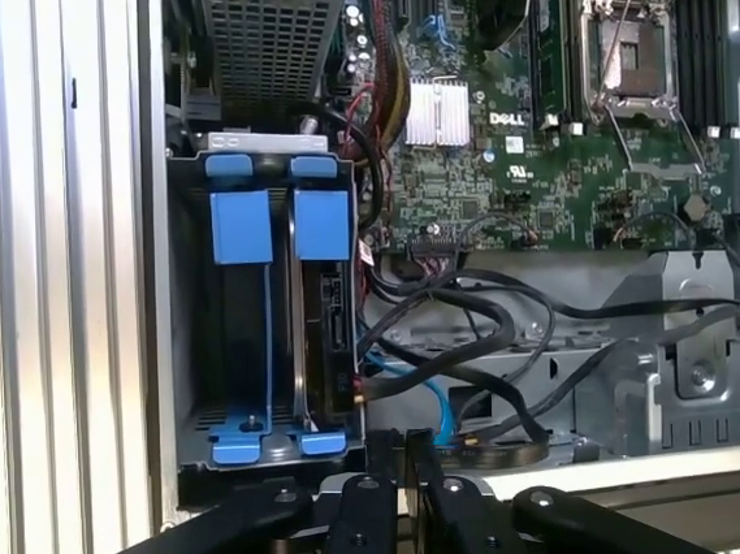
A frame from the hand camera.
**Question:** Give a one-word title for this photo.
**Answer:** Electronics

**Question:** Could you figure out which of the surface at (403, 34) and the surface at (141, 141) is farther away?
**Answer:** the surface at (403, 34)

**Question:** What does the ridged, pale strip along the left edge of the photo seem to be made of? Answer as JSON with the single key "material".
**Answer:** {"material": "metal"}

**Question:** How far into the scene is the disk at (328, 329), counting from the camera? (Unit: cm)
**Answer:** approximately 19.8 centimeters

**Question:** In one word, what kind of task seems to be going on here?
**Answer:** Maintenance

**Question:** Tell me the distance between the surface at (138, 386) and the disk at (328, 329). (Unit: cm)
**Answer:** approximately 18.7 centimeters

